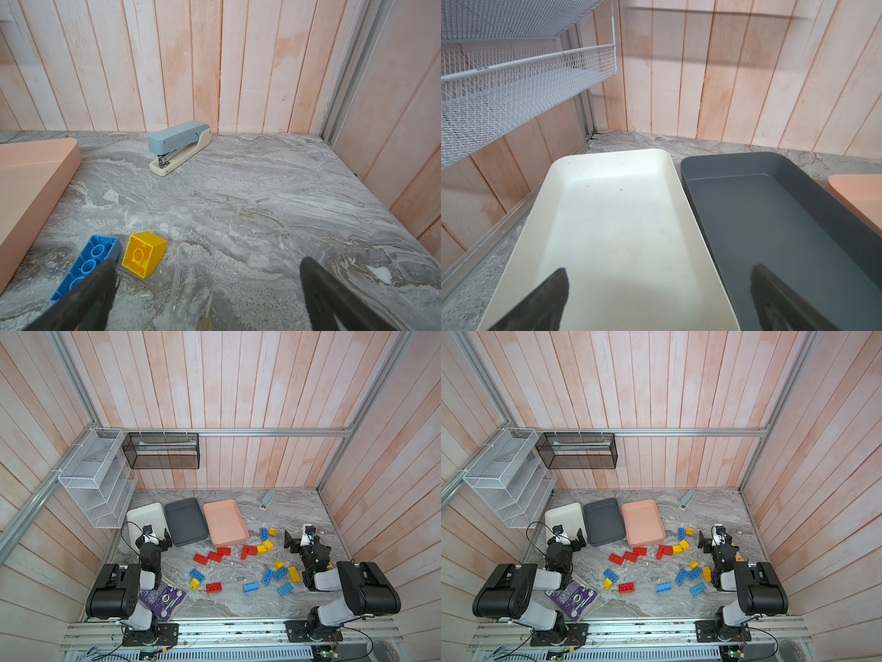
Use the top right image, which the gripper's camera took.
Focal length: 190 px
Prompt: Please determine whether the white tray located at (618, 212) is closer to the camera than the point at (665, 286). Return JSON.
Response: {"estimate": false}

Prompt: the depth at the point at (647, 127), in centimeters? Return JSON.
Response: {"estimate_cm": 49.8}

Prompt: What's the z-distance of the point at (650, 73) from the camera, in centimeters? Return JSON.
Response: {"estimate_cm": 43.5}

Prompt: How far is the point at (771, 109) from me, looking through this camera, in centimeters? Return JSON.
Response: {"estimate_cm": 42.7}

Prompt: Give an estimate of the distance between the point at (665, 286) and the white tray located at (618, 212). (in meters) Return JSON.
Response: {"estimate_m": 0.113}

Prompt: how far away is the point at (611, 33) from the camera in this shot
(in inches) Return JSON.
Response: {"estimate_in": 16.1}

